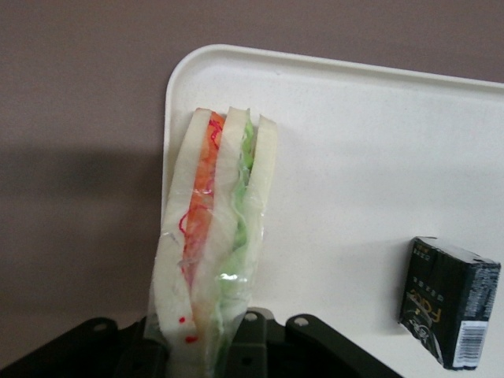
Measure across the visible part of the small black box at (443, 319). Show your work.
Real size ≈ 7.5 cm
Opposite edges: (436, 359), (458, 247)
Size in pixels = √((458 − 436)² + (359 − 247)²) = 114 px
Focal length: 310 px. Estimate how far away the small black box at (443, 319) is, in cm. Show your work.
Distance from the camera = focal length × real size / size in pixels = 310 × 7.5 / 114 = 20.4 cm
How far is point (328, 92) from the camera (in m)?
0.209
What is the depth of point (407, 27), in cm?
21.1
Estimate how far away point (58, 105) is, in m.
0.186
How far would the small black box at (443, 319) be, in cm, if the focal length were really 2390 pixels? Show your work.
Distance from the camera = focal length × real size / size in pixels = 2390 × 7.5 / 114 = 157.2 cm
